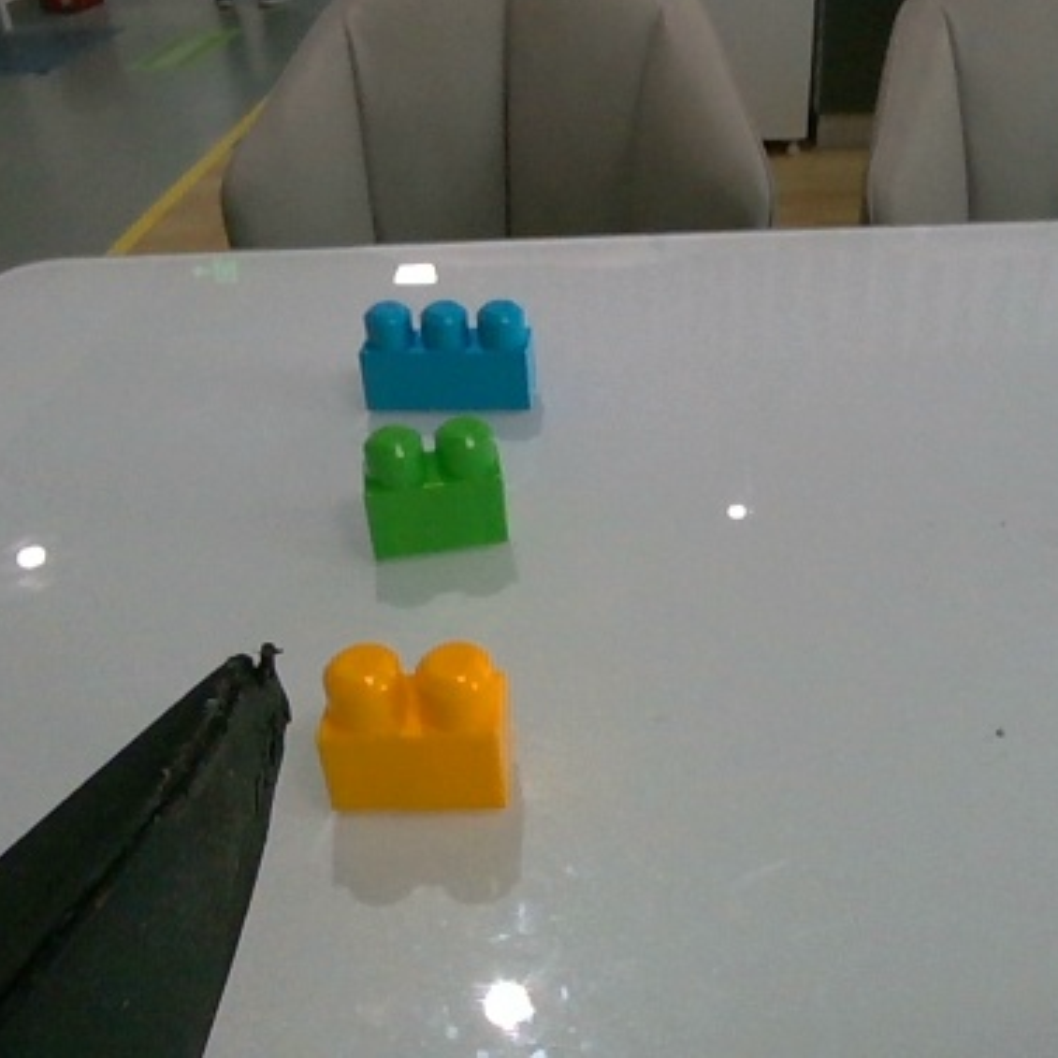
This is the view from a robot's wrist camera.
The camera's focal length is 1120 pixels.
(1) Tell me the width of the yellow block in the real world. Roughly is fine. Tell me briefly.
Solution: Just about 6 cm.
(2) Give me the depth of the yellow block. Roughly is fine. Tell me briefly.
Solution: 38 cm from the camera.
